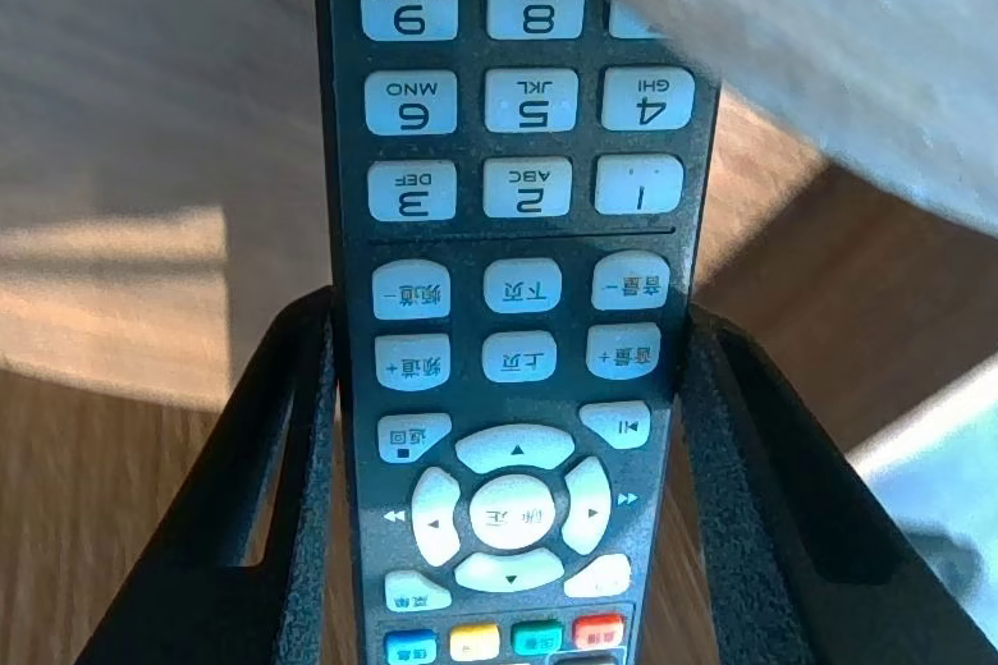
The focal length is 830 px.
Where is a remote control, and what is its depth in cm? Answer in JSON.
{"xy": [518, 117], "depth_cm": 10.8}
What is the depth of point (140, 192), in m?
0.169
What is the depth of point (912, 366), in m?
0.185
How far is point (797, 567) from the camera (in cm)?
8.2
